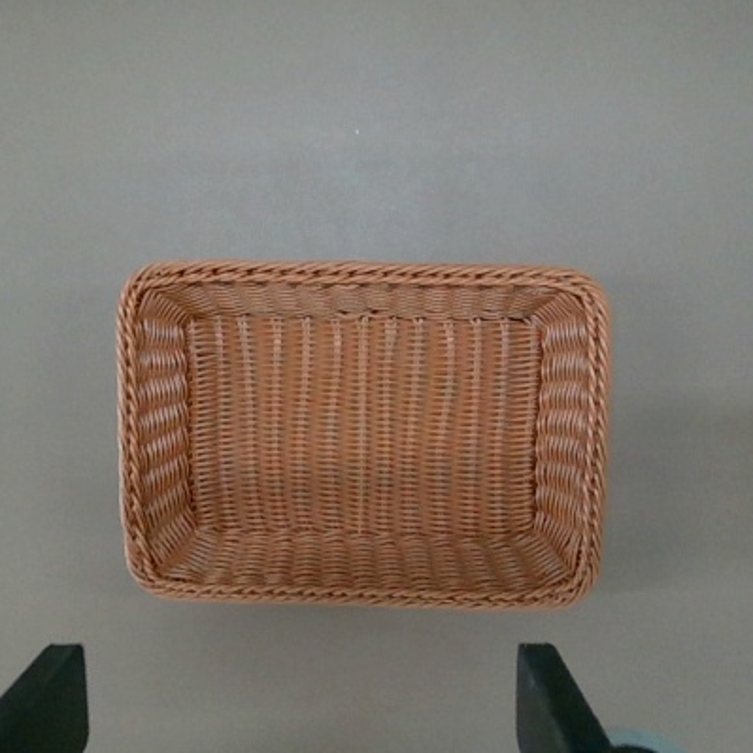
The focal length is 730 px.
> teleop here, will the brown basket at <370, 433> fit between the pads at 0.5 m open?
yes
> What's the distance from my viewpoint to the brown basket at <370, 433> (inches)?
approx. 22.7 in
